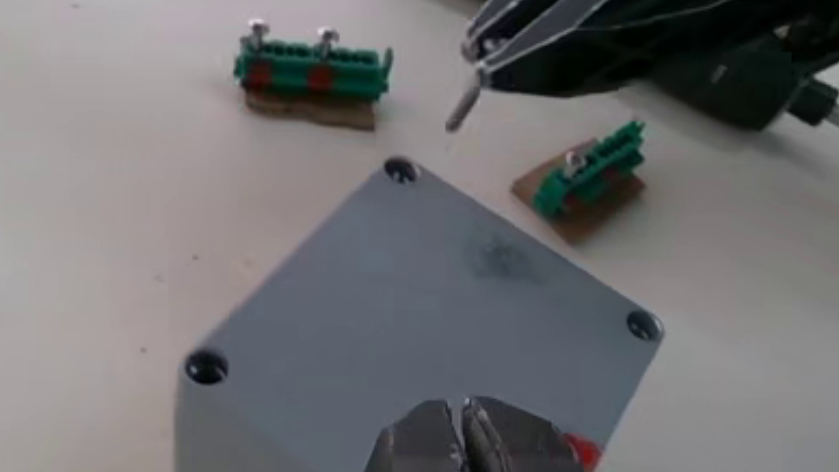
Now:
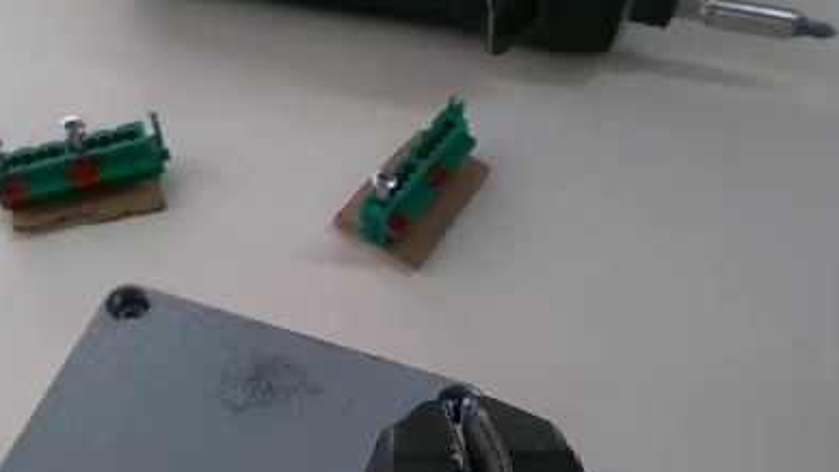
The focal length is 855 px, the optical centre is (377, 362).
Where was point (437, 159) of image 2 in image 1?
[613, 161]
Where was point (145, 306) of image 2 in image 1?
[411, 178]
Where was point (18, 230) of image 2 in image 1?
[250, 108]
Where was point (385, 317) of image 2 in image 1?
hidden
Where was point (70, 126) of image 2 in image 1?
[325, 35]
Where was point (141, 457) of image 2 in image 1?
[400, 283]
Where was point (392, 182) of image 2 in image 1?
[577, 166]
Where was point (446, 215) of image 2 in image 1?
[604, 213]
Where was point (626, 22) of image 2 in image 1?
[783, 112]
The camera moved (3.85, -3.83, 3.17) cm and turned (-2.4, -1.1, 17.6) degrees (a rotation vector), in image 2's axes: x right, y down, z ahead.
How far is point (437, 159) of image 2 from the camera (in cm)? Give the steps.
In image 1: (613, 161)
Lens distortion: small
With the camera's turn undone = (613, 161) rotated by (2.4, 1.1, -17.6) degrees = (555, 56)
Disparity in x = 555 - 437 = 118 px
Pixels from centre = 555 - 377 = 178 px
Depth = (focal length * move right - pixels from centre * move ahead) / disparity = (855 * 3.85 - 178 * 3.17) / 118 = (3291.75 - 564.26) / 118 = 2727.49 / 118 = 23.1 cm
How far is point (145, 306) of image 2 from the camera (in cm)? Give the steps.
In image 1: (411, 178)
Lens distortion: small
With the camera's turn undone = (411, 178) rotated by (2.4, 1.1, -17.6) degrees = (364, 136)
Disparity in x = 364 - 145 = 219 px
Pixels from centre = 364 - 377 = -13 px
Depth = (focal length * move right - pixels from centre * move ahead) / disparity = (855 * 3.85 - (-13) * 3.17) / 219 = (3291.75 - (-41.21)) / 219 = 3332.96 / 219 = 15.2 cm
